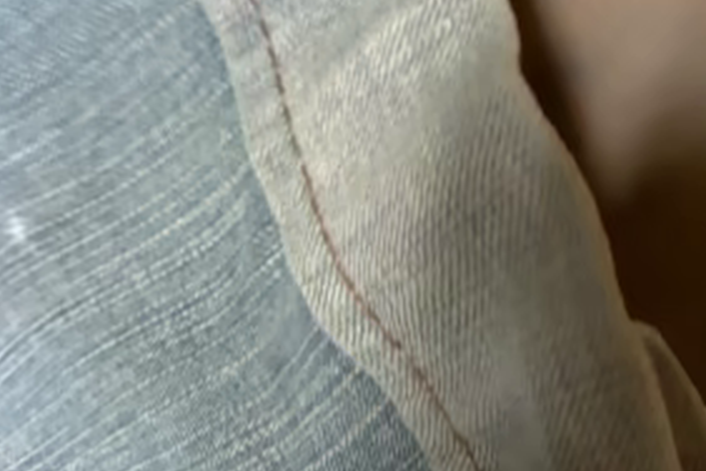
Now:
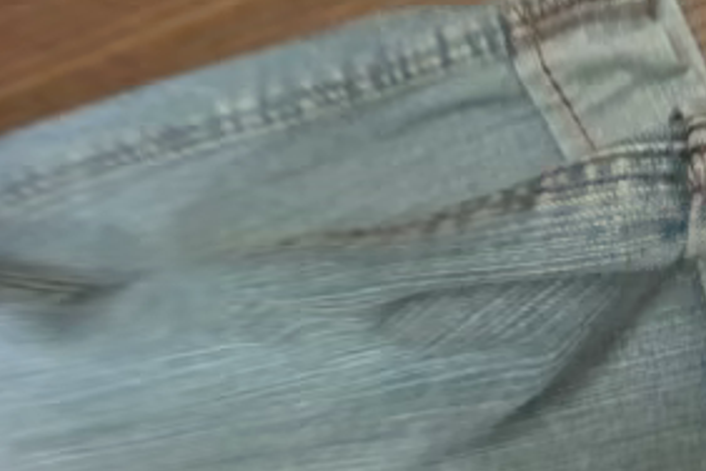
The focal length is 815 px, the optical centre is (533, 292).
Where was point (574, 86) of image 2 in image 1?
out of view
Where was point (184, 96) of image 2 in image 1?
out of view
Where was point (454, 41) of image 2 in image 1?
out of view
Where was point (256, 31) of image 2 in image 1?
out of view
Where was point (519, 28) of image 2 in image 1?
out of view
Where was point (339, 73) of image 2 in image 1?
out of view
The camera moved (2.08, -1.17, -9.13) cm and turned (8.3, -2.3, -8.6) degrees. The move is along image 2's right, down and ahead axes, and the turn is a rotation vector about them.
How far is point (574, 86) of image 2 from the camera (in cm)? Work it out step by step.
Same point in image 1: out of view, so can't triangulate
Estimated depth ≈ 18.9 cm
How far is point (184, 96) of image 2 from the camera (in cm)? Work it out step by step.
Same point in image 1: out of view, so can't triangulate
Estimated depth ≈ 21.4 cm
